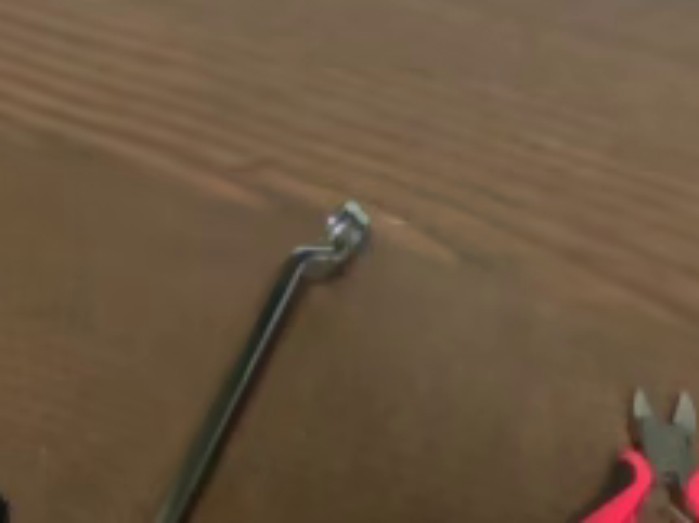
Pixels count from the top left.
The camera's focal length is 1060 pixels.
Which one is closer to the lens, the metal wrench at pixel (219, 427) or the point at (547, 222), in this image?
Should be the metal wrench at pixel (219, 427).
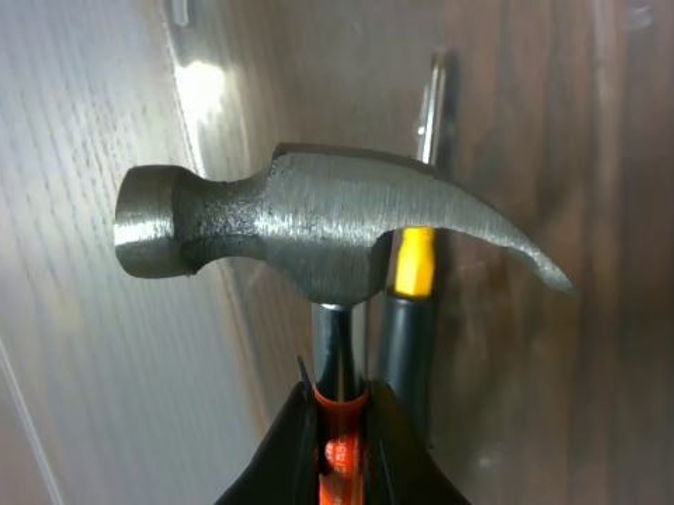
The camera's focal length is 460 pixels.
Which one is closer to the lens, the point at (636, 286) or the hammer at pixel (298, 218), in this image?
Should be the hammer at pixel (298, 218).
